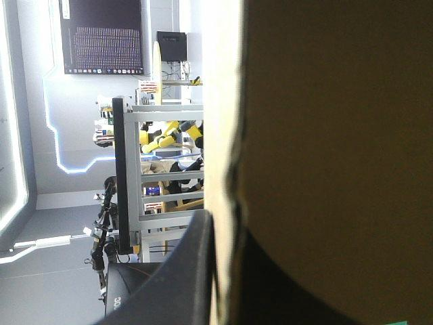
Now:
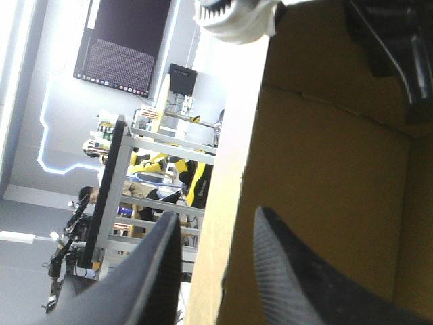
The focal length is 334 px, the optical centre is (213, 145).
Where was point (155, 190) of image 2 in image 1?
[177, 163]
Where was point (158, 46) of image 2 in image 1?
[139, 17]
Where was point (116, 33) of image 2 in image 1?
[92, 16]
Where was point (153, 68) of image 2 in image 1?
[140, 42]
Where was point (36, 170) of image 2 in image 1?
[60, 174]
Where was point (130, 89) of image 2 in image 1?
[124, 71]
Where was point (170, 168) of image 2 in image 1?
[185, 139]
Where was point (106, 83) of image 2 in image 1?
[99, 71]
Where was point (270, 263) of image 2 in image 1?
on the gripper
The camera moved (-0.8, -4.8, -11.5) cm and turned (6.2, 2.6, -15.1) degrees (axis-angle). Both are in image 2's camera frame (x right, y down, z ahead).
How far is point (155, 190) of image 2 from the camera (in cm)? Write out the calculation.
In image 1: (177, 163)
Lens distortion: small
With the camera's turn undone = (177, 163) rotated by (-6.2, -2.6, 15.1) degrees = (153, 187)
Disparity in y = 187 − 190 = -3 px, too small to triangulate
Depth by eye ≈ 363.7 cm
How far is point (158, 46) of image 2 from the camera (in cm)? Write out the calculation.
In image 1: (139, 17)
Lens distortion: small
With the camera's turn undone = (139, 17) rotated by (-6.2, -2.6, 15.1) degrees = (157, 40)
Disparity in y = 40 − 46 = -6 px, too small to triangulate
Depth by eye ≈ 513.8 cm
